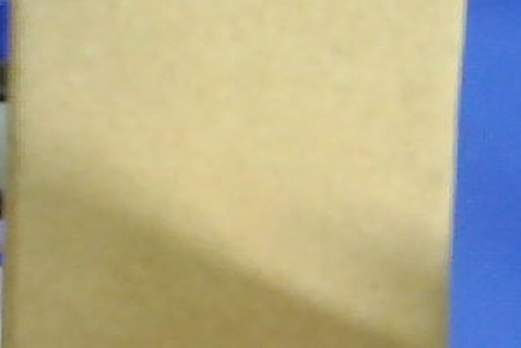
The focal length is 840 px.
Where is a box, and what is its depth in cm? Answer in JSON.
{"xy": [233, 222], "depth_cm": 8.6}
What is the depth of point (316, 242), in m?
0.086
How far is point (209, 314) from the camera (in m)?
0.087
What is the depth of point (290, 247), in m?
0.086
